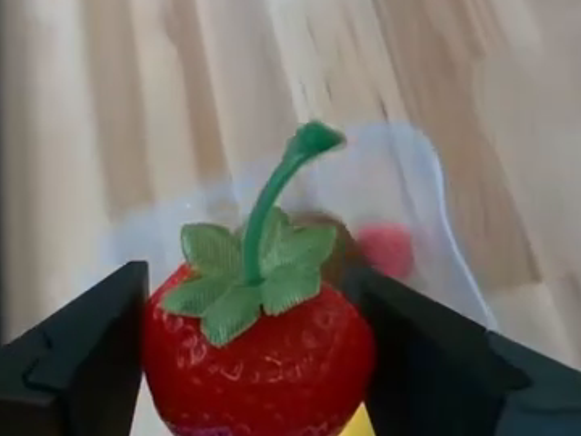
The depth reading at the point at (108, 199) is 0.29 m.
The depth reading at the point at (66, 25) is 0.33 m.
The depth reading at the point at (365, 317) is 0.09 m.
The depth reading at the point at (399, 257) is 0.27 m.
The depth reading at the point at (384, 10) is 0.31 m.
